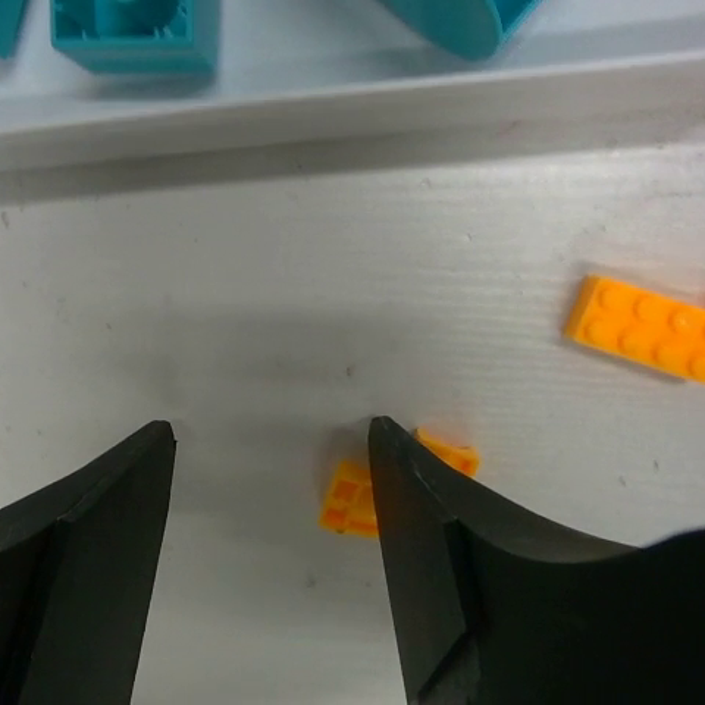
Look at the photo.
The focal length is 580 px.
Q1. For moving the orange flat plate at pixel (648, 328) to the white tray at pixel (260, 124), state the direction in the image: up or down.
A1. Up

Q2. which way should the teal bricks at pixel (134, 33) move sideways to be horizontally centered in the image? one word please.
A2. Right

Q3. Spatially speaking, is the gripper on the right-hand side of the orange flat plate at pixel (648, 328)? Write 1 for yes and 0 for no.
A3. 0

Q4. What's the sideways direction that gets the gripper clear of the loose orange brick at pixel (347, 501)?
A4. Left

